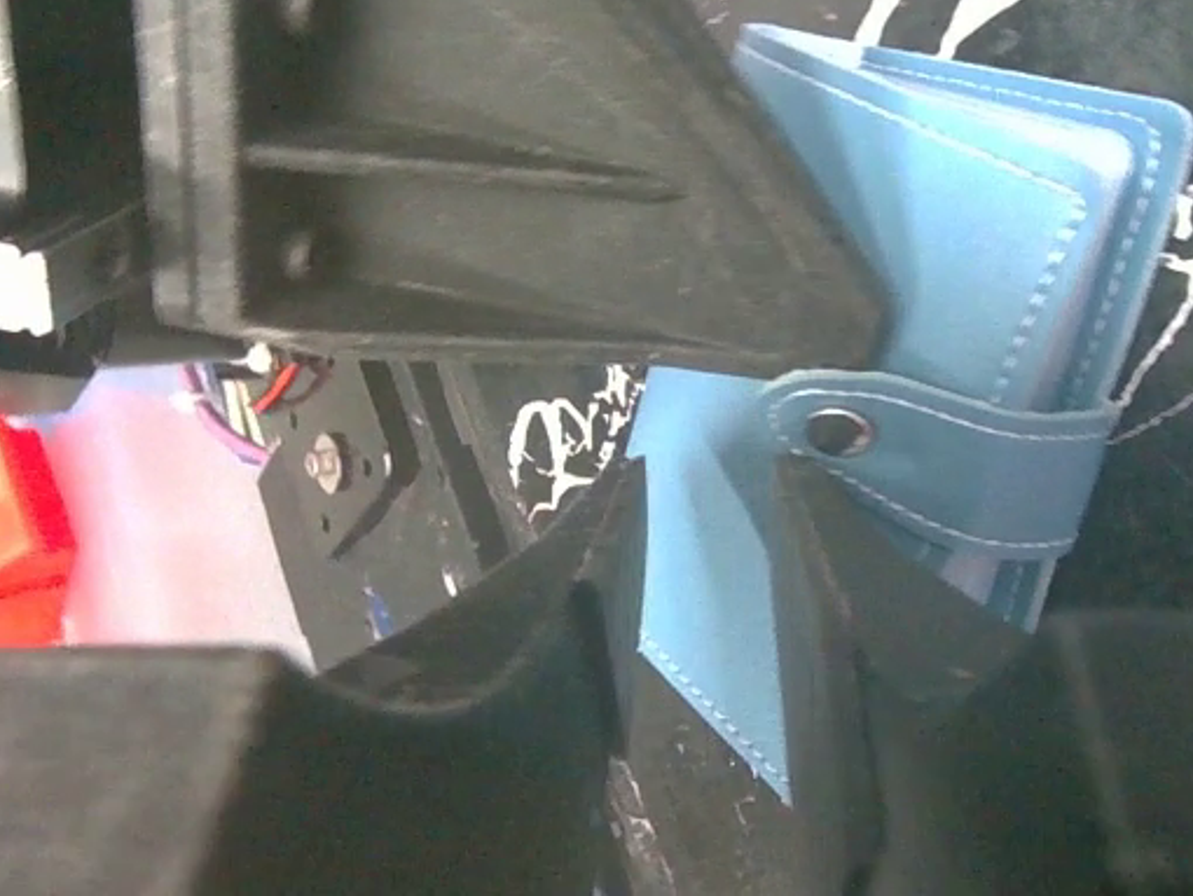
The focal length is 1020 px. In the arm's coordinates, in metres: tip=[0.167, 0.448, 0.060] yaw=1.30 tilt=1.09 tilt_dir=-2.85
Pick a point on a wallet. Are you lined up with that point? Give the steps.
Wallet: pixel (1000, 176)
Where the gripper would land if it went straight down: (720, 457)
Error right in the image ≈ 0.045 m
Error up in the image ≈ 0.039 m
Image right, in the arm's axes = (cos(yaw), sin(yaw)) = (cos(1.30), sin(1.30)) = (0.267, 0.964)
Image up, in the arm's axes = (-sin(yaw), cos(yaw)) = (-0.964, 0.267)
Move = error right × image right + error up × image up = 0.045 × (0.267, 0.964) + 0.039 × (-0.964, 0.267) = (-0.026, 0.054) m
Target = tip + move = (0.167, 0.448) + (-0.026, 0.054) = (0.141, 0.502) m
Distance to move = √((-0.026)² + 0.054²) = 0.060 m
Lined up (within 0.02 m)? 0.060 ≥ 0.02, so no
